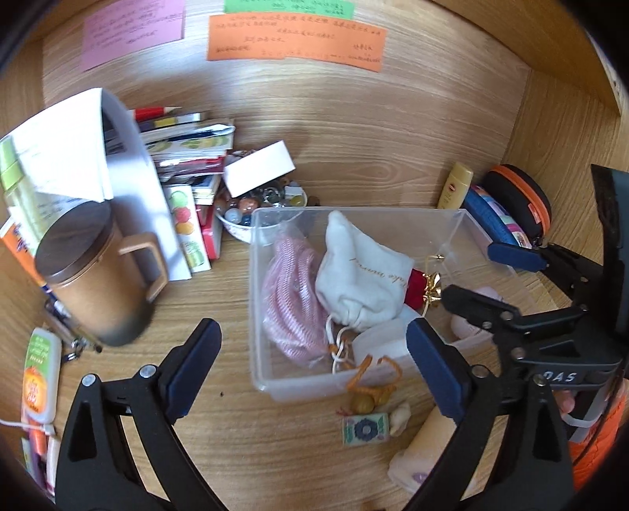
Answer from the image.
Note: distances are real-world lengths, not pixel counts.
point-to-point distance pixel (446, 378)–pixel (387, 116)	32cm
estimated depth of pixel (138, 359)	17cm
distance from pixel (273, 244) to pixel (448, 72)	35cm
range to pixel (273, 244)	20cm
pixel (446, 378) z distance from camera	7cm
